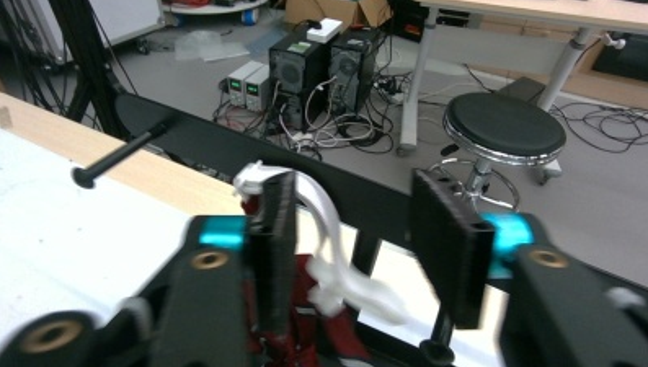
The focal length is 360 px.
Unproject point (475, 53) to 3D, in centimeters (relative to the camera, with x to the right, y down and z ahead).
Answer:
(62.3, -53.6, 146.9)

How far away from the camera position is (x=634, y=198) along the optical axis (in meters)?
1.441

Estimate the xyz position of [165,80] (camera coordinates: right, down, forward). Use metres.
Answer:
(-0.854, -0.554, 1.892)

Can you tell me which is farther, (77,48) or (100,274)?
(77,48)

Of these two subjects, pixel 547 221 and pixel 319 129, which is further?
pixel 319 129

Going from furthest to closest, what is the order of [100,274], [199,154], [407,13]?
[407,13]
[100,274]
[199,154]

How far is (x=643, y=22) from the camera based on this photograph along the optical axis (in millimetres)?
966

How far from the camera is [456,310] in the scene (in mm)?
79

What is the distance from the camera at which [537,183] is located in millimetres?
1467

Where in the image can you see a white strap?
(332, 261)

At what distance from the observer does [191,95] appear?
1.798 metres

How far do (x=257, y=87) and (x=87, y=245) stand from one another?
1373 mm

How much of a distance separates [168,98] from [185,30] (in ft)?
2.985

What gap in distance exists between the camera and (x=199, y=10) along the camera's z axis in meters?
2.336

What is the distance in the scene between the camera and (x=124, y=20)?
6.369 ft

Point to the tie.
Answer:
(299, 317)

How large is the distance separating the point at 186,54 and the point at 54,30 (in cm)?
66.6

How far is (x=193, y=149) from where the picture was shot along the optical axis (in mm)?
149

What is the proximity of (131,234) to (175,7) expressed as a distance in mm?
2475
